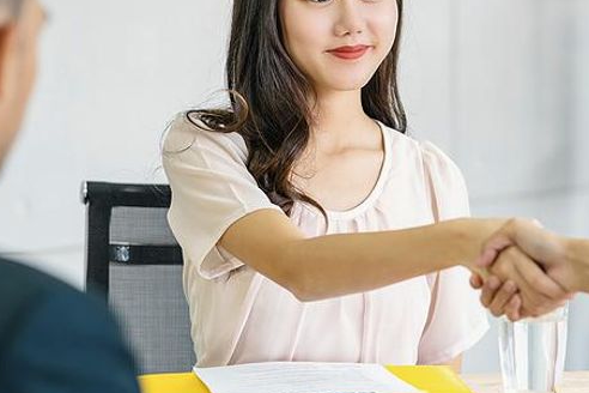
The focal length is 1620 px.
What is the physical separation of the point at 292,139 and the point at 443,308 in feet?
1.21

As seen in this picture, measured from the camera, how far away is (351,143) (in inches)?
106

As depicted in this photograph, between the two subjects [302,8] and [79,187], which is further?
[79,187]

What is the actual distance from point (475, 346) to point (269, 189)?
1690 mm

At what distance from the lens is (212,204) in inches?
97.2

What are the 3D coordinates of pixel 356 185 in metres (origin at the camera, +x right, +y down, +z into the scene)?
(0.10, -0.02, 2.63)

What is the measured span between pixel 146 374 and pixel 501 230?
59 centimetres

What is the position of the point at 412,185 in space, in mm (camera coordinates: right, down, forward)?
(195, -19, 2683)

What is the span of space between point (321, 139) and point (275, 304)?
12.1 inches

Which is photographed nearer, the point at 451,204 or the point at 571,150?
the point at 451,204

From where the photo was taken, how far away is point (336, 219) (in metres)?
2.57

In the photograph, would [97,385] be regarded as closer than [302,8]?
Yes

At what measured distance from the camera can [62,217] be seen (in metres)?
3.54

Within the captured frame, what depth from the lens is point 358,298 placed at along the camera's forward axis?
2.55m

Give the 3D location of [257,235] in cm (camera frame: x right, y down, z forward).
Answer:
(-5, 6, 242)

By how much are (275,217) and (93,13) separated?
1.27 meters

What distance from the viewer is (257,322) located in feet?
8.22

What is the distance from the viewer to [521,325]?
210 cm

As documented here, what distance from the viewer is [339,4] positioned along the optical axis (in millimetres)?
2612

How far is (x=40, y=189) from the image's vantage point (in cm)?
351

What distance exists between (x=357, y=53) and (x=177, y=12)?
1.13 meters

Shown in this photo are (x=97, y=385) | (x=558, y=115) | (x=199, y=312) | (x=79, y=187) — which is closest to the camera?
(x=97, y=385)

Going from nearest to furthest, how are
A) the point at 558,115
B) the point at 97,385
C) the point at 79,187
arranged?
the point at 97,385 → the point at 79,187 → the point at 558,115
